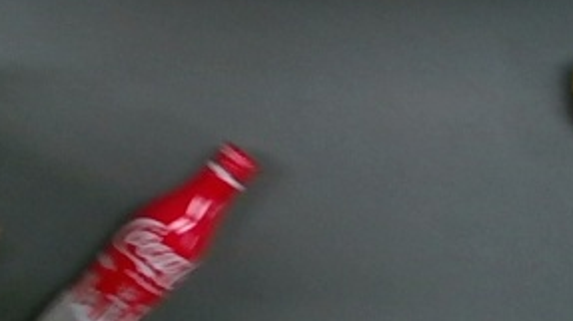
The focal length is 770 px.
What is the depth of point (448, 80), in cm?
56.2
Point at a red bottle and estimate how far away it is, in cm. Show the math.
Location: (140, 266)
Edges: (118, 230), (178, 286)
Size in the image = sqrt((178 - 118)^2 + (286 - 230)^2) = 82 px
Real size ≈ 5.4 cm
Distance = focal length * real size / size in the image = 770 * 5.4 / 82 = 50.7 cm
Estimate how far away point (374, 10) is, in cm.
56.0
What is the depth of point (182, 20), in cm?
55.7
